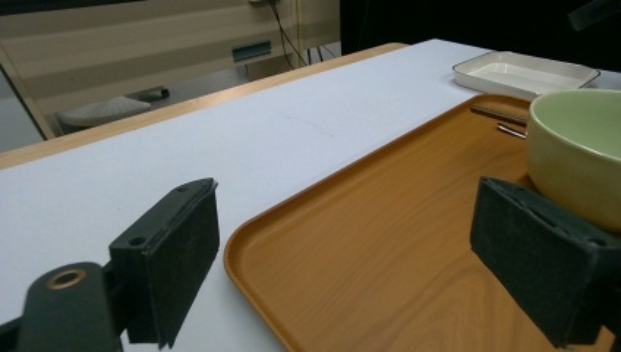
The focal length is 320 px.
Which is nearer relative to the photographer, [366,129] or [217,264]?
[217,264]

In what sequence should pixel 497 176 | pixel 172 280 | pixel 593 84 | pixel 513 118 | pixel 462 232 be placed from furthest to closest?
pixel 593 84 > pixel 513 118 > pixel 497 176 > pixel 462 232 > pixel 172 280

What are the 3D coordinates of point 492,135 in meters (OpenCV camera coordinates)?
(0.187, -0.041, 0.325)

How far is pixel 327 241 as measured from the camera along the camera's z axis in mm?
217

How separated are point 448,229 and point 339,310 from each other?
0.327 ft

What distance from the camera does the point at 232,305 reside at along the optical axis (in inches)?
7.23

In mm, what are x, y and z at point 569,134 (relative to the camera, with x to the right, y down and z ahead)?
(209, -34, 255)

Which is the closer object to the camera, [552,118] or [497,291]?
[497,291]

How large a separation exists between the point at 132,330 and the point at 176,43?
1445mm

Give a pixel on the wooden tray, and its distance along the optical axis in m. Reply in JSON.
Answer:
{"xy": [381, 242], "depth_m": 0.214}

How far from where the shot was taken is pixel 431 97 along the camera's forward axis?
41.7cm

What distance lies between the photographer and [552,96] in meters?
0.245

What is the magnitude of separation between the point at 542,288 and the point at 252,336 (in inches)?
5.58

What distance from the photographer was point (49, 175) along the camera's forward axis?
11.80 inches

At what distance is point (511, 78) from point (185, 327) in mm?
517

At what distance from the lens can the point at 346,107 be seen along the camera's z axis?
1.305ft

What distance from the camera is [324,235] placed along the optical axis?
0.726 ft

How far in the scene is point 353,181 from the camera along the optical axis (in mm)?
269
